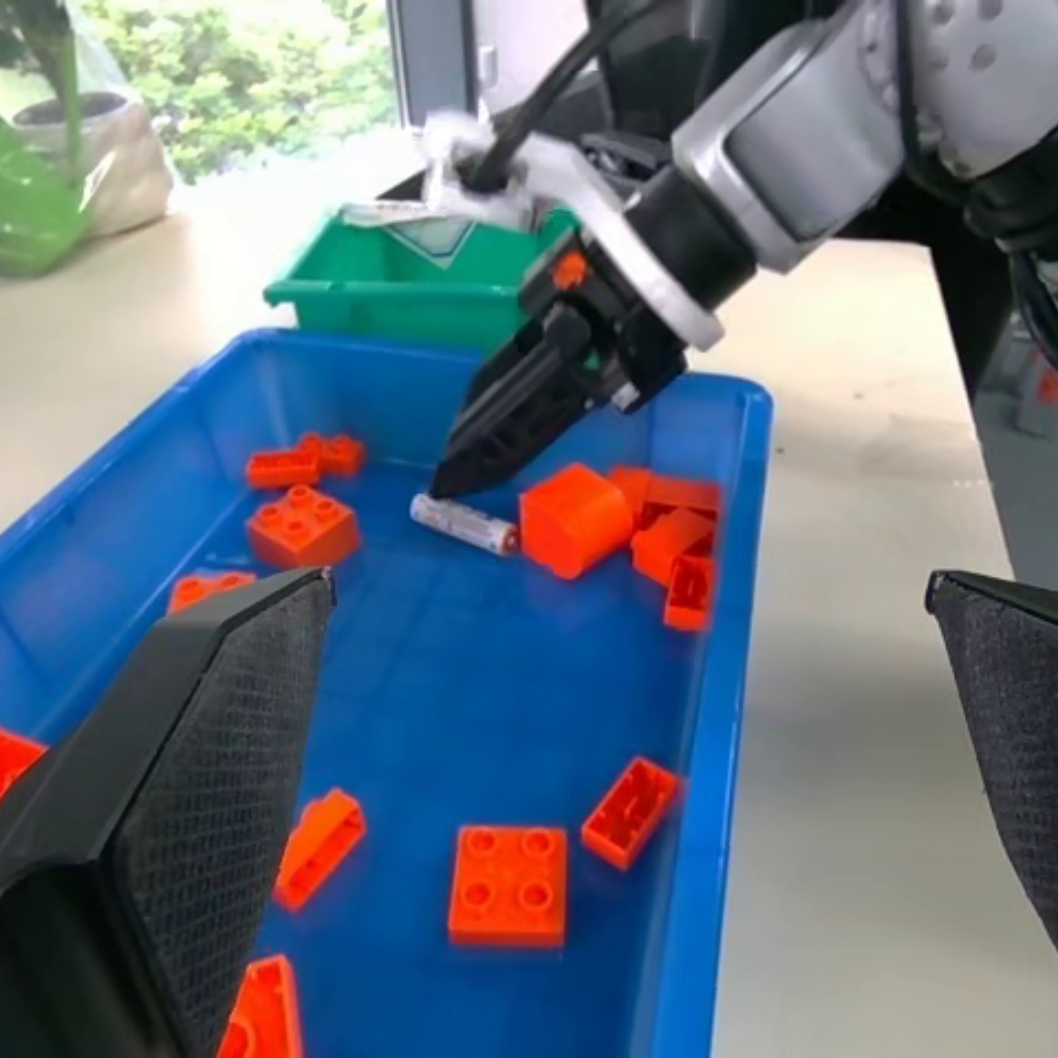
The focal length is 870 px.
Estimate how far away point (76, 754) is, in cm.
6.3
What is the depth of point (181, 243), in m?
0.647
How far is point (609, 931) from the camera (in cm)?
21.9
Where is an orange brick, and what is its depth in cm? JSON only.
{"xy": [512, 869], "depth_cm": 22.5}
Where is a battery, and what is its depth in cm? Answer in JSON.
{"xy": [444, 516], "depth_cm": 33.9}
